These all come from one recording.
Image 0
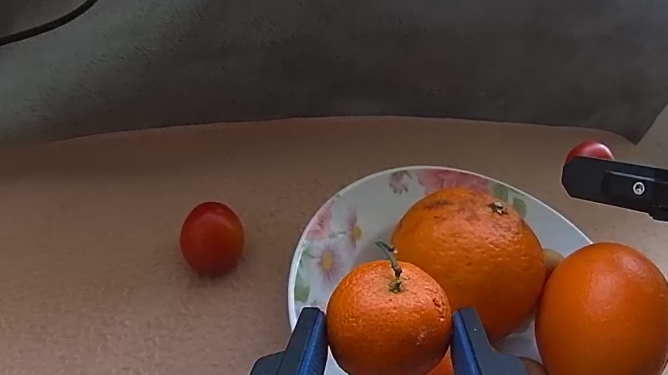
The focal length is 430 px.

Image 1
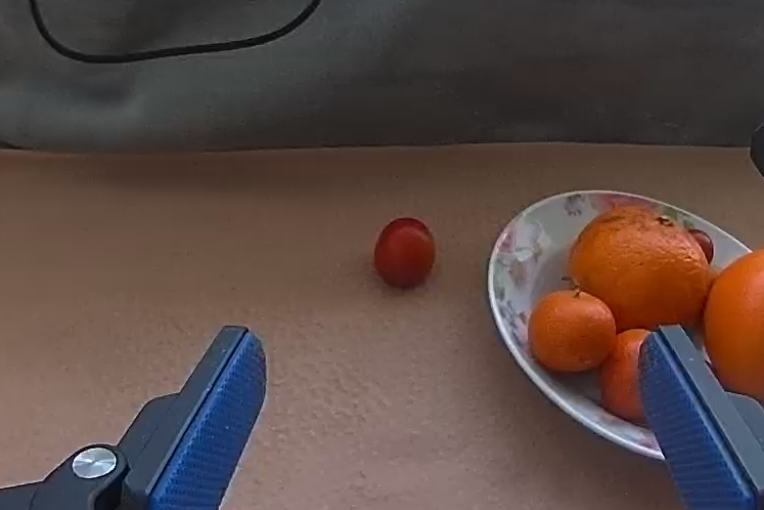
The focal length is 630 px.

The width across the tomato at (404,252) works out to 30 mm.
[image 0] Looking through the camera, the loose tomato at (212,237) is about 173 mm away.
